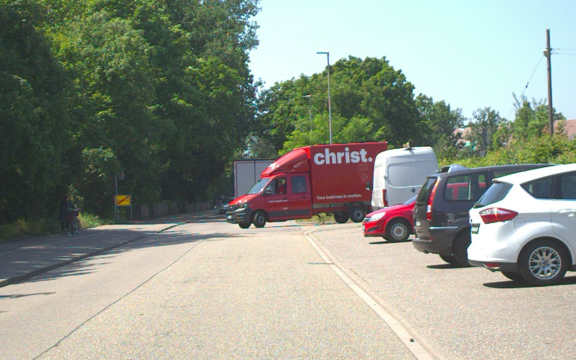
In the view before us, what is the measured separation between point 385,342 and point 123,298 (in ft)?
25.7

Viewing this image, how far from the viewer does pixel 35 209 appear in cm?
6423

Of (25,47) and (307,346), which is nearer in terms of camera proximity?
(307,346)

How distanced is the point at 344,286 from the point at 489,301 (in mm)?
5061

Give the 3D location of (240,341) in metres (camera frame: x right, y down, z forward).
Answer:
(-0.47, 1.57, 14.27)

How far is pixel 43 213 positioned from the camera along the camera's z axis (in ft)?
210

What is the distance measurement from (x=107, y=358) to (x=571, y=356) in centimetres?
408

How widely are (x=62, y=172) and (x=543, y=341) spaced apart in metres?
46.4

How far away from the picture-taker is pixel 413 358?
12683mm

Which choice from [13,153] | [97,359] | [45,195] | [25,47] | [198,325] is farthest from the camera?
[45,195]

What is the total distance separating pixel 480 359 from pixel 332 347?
1804mm

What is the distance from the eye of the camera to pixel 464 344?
1346 cm

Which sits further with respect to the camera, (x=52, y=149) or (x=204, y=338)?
(x=52, y=149)

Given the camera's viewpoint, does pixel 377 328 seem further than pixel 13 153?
No

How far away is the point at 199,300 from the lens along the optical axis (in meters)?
19.6

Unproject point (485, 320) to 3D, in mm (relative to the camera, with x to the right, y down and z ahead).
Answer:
(2080, 1472, 15327)

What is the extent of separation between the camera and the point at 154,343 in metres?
14.2

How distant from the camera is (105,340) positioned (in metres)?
14.8

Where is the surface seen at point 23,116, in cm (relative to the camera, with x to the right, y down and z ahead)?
(-971, -232, 5303)

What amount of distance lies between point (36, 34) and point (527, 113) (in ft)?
95.3

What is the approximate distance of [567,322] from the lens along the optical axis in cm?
1448

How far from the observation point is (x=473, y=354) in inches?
497

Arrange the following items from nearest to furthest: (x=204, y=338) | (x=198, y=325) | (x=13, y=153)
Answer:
(x=204, y=338), (x=198, y=325), (x=13, y=153)
